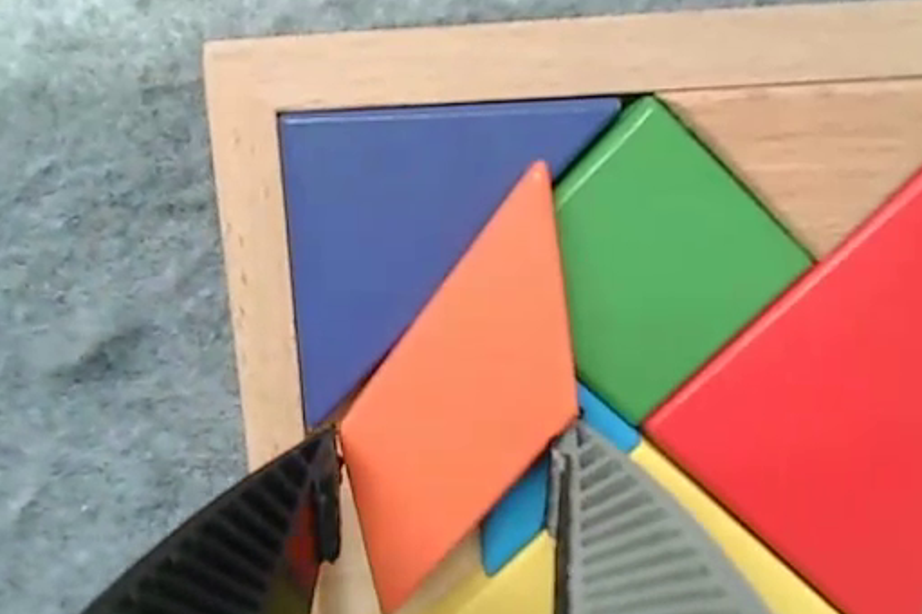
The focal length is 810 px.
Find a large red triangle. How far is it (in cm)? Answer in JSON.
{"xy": [838, 445], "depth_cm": 12.3}
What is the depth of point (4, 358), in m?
0.131
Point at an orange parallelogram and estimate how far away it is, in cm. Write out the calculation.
Location: (459, 390)
Endpoints: (400, 339), (544, 448)
Size in the image = sqrt((544 - 400)**2 + (448 - 339)**2) = 181 px
Physical size ~ 2.6 cm
Distance from the camera = focal length * physical size / size in the image = 810 * 2.6 / 181 = 11.6 cm
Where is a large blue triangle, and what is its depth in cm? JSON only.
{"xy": [387, 208], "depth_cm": 11.5}
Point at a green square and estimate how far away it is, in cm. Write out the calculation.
Location: (666, 253)
Endpoints: (562, 180), (722, 344)
Size in the image = sqrt((722 - 562)**2 + (344 - 180)**2) = 229 px
Physical size ~ 3.4 cm
Distance from the camera = focal length * physical size / size in the image = 810 * 3.4 / 229 = 12.0 cm
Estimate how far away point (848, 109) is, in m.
0.108
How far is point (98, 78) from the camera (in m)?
0.118
